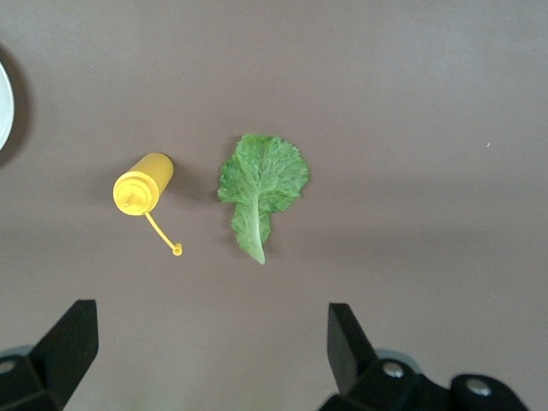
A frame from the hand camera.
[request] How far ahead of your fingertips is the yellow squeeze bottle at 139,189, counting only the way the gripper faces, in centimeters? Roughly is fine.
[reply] Roughly 24 cm
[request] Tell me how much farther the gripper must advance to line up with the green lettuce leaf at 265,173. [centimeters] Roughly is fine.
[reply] Roughly 37 cm
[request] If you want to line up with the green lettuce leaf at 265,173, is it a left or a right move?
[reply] Right
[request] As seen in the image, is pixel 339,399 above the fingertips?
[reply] No
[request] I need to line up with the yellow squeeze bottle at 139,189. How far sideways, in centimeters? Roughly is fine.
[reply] Left by 9 cm
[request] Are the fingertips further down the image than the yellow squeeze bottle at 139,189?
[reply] Yes
